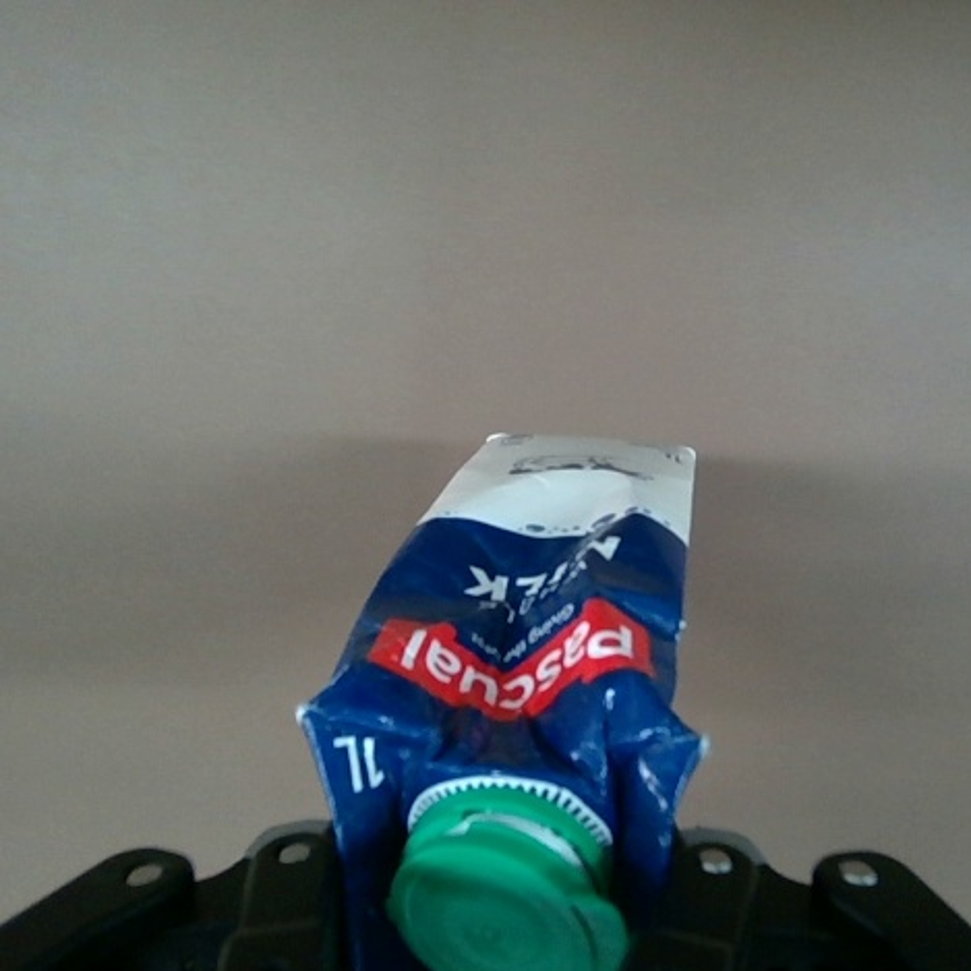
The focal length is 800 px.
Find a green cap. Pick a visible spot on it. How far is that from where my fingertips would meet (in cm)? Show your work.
Where the fingertips would meet: pixel (515, 791), depth ≈ 16.4 cm
Green cap: pixel (512, 901), depth ≈ 10.0 cm
Ahead = object depth − fingertip depth = 10.0 − 16.4 = -6.4 cm
Right of the fingertips ≈ 0.4 cm
Down from the fingertips ≈ -0.9 cm
Distance = √(ahead² + right² + down²) = √((-6.4)² + 0.4² + (-0.9)²) = 6.5 cm
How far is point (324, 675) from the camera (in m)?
0.443
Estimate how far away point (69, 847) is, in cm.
45.7
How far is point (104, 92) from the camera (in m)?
0.374
